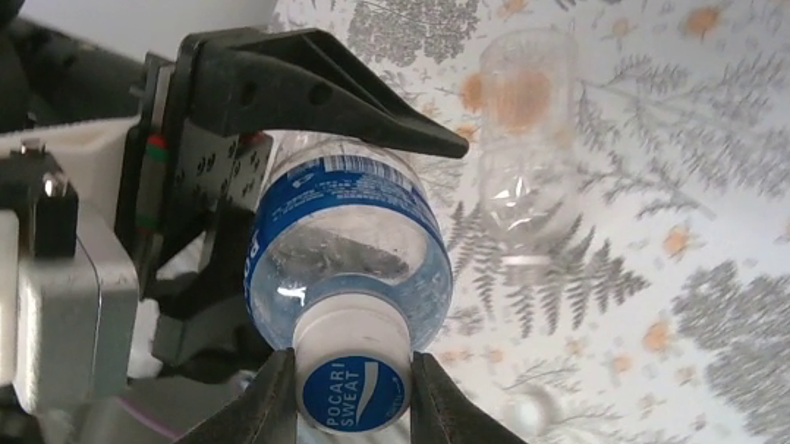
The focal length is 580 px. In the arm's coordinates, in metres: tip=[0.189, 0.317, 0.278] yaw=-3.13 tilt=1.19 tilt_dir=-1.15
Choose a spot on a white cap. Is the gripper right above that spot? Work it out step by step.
White cap: pixel (351, 337)
Spot straight below the gripper: (676, 370)
Offset right in the picture: about 0.011 m, ignoring height (the point only appears left of the landing spot because of the viewpoint)
Offset up in the picture: about 0.005 m
Picture right, in the arm's axes = (cos(yaw), sin(yaw)) = (cos(-3.13), sin(-3.13)) = (-1.000, -0.012)
Picture up, in the arm's axes = (-sin(yaw), cos(yaw)) = (0.012, -1.000)
Move = offset right * picture right + offset up * picture up = 0.011 * (-1.000, -0.012) + 0.005 * (0.012, -1.000) = (-0.011, -0.005) m
Goal = tip + move = (0.189, 0.317) + (-0.011, -0.005) = (0.178, 0.312) m
Distance to move = sqrt((-0.011)^2 + (-0.005)^2) = 0.012 m
Lined up (within 0.02 m)? 0.012 < 0.02, so yes
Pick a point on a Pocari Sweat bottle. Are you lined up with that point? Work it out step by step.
Pocari Sweat bottle: pixel (348, 268)
Spot straight below the gripper: (676, 370)
Offset right in the picture: about -0.008 m
Offset up in the picture: about 0.026 m
Picture right, in the arm's axes = (cos(yaw), sin(yaw)) = (cos(-3.13), sin(-3.13)) = (-1.000, -0.012)
Picture up, in the arm's axes = (-sin(yaw), cos(yaw)) = (0.012, -1.000)
Move = offset right * picture right + offset up * picture up = -0.008 * (-1.000, -0.012) + 0.026 * (0.012, -1.000) = (0.008, -0.026) m
Goal = tip + move = (0.189, 0.317) + (0.008, -0.026) = (0.197, 0.291) m
Distance to move = sqrt(0.008^2 + (-0.026)^2) = 0.027 m
Lined up (within 0.02 m)? 0.027 >= 0.02, so no
